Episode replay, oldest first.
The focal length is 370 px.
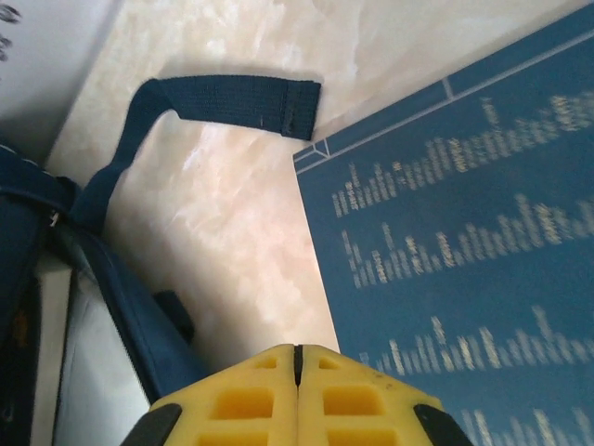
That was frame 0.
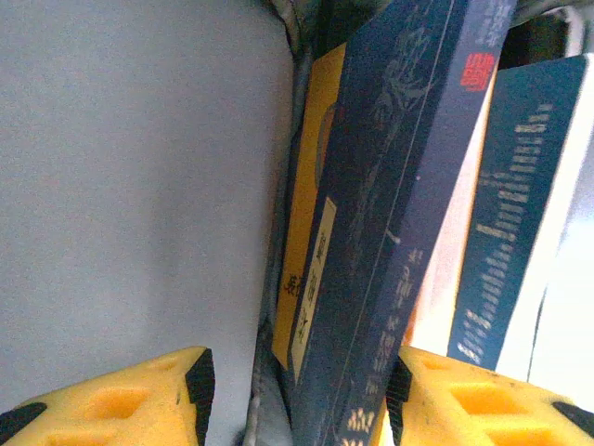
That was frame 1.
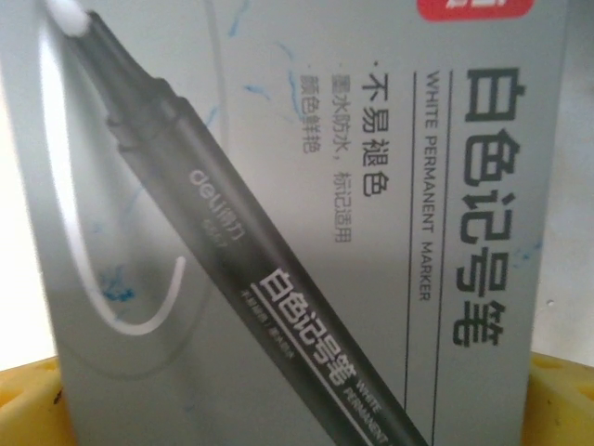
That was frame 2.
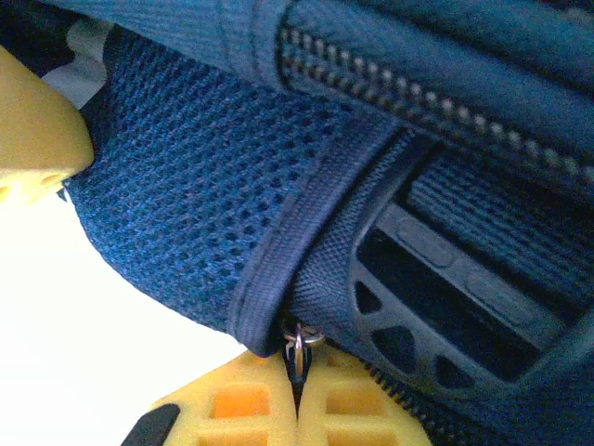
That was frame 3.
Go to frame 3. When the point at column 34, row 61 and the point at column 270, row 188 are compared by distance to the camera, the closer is the point at column 270, row 188.
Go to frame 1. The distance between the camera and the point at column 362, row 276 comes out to 9.1 centimetres.
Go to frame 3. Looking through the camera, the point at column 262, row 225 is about 6.5 centimetres away.
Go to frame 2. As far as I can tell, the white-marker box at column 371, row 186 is 5.7 centimetres from the camera.
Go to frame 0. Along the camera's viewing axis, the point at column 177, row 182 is 21.7 centimetres out.
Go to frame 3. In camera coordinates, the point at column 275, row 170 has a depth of 6.5 centimetres.
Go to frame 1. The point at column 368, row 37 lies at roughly 11.0 centimetres from the camera.
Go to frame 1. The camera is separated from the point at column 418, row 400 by 7.1 centimetres.
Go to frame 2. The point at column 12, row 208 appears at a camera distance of 9.3 centimetres.
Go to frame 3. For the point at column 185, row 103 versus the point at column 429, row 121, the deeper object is the point at column 185, row 103.
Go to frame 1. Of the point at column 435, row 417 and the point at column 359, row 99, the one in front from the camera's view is the point at column 435, row 417.
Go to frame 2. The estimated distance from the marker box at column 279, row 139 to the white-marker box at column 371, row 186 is 1.6 centimetres.
